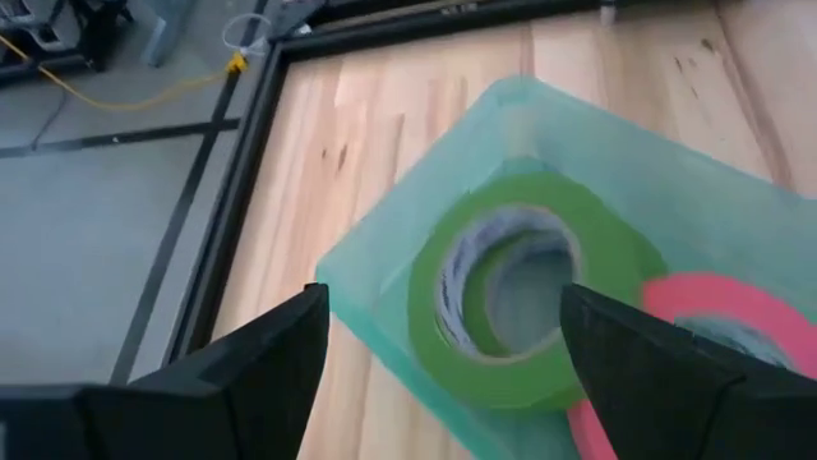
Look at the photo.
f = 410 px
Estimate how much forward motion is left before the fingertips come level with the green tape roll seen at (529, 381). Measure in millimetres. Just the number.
43
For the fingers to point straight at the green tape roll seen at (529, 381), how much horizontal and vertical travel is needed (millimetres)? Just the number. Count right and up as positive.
38, -60
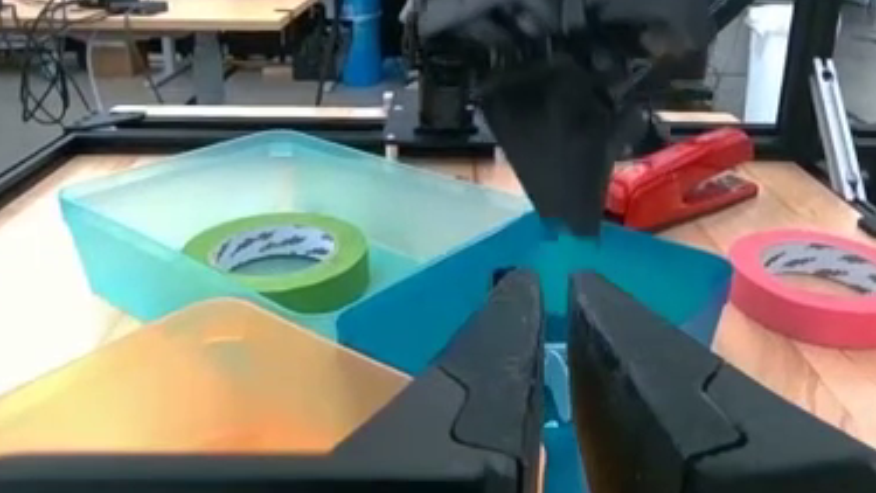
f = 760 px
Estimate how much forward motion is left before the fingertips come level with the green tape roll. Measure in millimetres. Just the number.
372
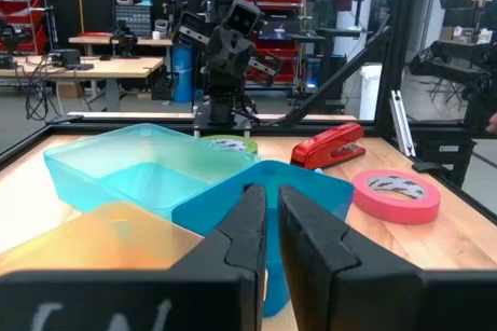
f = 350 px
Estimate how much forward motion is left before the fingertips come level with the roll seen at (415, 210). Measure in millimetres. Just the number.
291
